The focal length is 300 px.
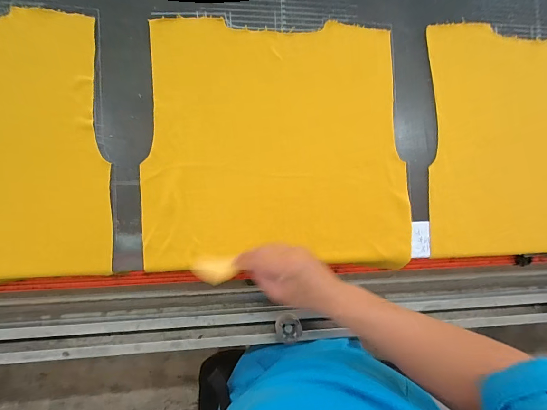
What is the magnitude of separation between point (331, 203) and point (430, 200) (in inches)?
7.39

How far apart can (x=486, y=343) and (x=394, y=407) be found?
0.12 metres

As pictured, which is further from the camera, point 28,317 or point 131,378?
point 131,378

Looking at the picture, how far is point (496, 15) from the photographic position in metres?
0.57

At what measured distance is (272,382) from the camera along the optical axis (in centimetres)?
37.1

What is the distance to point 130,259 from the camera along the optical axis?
1.571 feet

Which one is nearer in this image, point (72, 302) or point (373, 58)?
point (72, 302)

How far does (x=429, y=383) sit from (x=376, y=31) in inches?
22.27

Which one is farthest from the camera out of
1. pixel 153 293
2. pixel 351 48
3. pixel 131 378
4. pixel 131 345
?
pixel 131 378

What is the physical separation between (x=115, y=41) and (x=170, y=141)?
18.8 cm

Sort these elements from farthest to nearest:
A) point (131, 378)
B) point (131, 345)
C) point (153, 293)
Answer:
point (131, 378), point (153, 293), point (131, 345)

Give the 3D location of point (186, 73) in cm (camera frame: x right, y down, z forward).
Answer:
(-14.7, -22.2, 49.9)

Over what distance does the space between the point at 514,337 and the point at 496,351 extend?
1717 millimetres

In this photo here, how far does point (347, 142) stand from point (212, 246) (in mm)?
292

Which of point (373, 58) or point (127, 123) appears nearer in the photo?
point (127, 123)

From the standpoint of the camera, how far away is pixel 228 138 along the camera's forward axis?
49.5cm

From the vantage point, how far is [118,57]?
0.49 m

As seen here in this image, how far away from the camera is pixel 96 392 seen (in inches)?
47.77

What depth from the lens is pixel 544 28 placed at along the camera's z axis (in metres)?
0.58

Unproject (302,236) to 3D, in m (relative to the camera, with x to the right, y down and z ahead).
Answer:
(0.050, 0.054, 0.514)

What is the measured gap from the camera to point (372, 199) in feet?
1.71

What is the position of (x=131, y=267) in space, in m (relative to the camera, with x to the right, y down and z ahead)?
(-0.230, 0.101, 0.480)

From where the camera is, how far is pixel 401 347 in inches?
14.00
